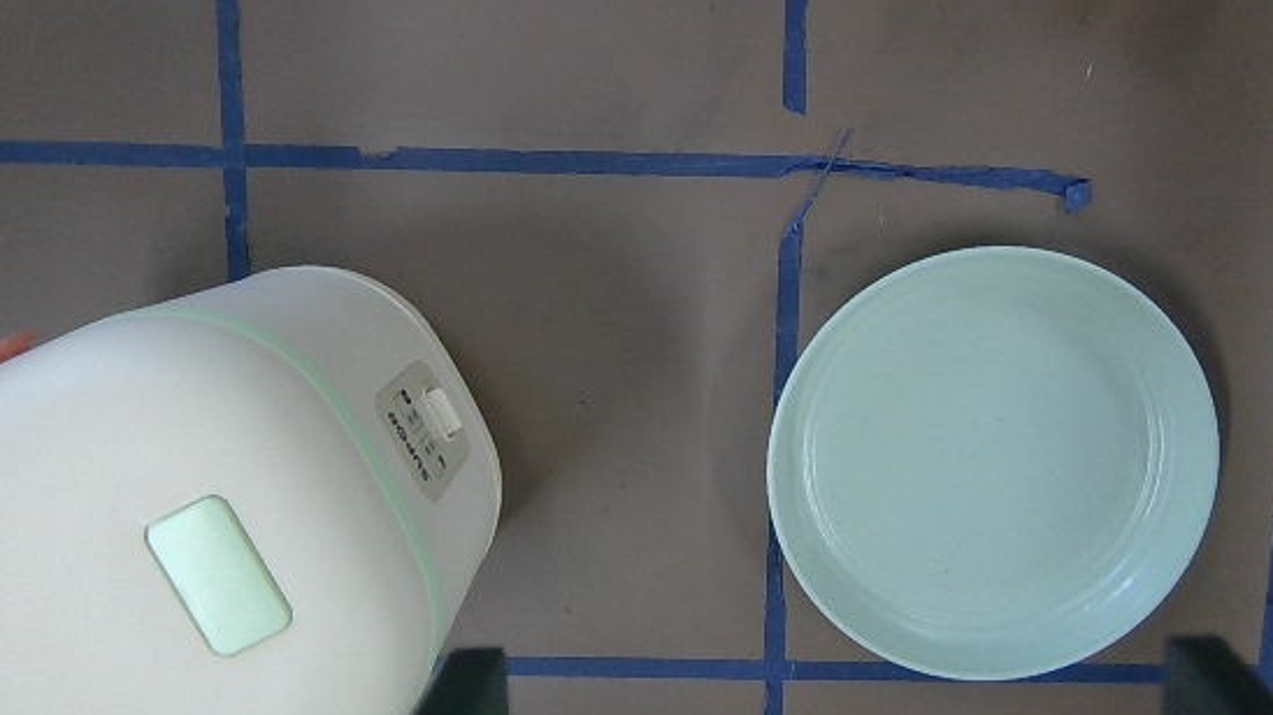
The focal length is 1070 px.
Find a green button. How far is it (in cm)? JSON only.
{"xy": [219, 576], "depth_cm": 30.7}
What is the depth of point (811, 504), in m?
0.485
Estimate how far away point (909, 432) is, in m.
0.489
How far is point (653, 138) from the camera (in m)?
0.474
